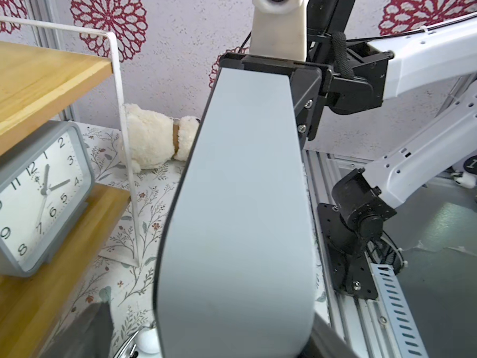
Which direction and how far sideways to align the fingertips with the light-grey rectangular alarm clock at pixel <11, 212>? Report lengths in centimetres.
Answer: 17.3 cm to the left
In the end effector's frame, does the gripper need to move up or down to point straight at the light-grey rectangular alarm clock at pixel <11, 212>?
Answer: down
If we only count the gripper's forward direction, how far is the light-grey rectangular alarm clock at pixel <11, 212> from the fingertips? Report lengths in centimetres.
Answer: 13.4 cm
